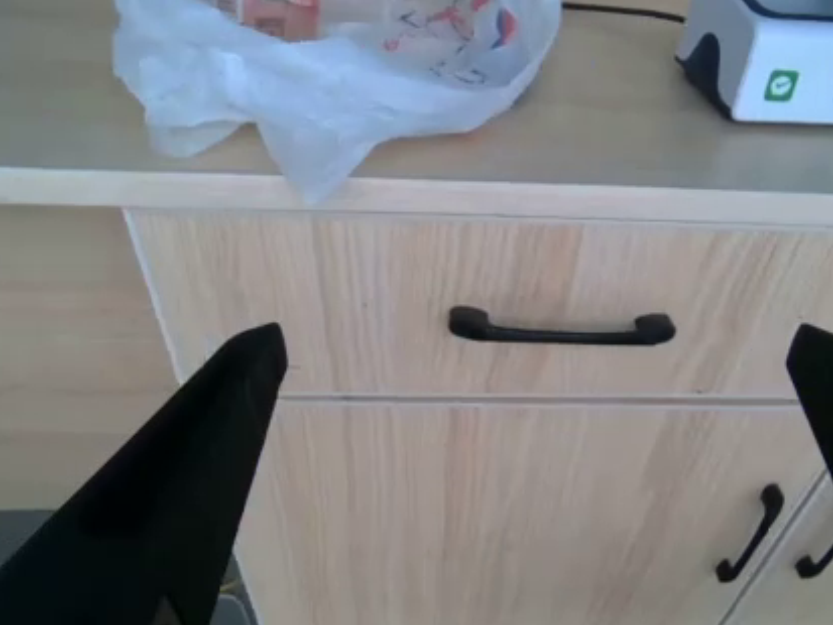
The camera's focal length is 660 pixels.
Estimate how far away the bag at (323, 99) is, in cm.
30.3
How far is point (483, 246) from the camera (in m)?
0.33
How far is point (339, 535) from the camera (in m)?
0.50
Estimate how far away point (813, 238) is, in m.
0.34
